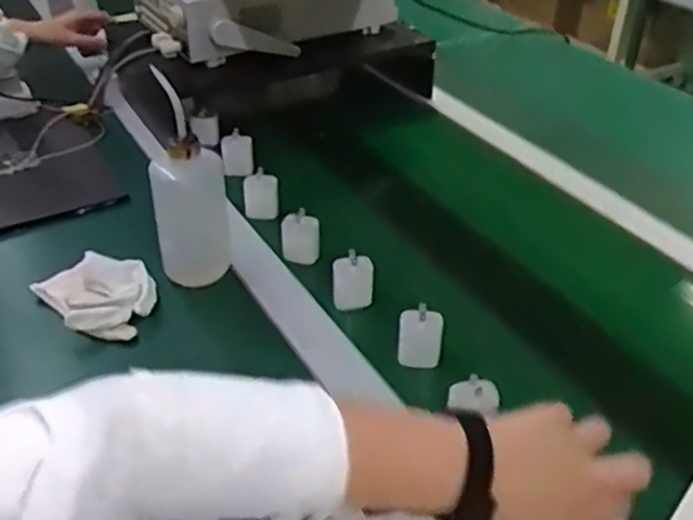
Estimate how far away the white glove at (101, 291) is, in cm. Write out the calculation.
Opposite edges: (29, 288), (157, 288)
Physical size ~ 13.3 cm
Apparent size = 157 - 29 = 128 px
Focal length ~ 710 px
Distance = focal length * physical size / apparent size = 710 * 13.3 / 128 = 73.8 cm
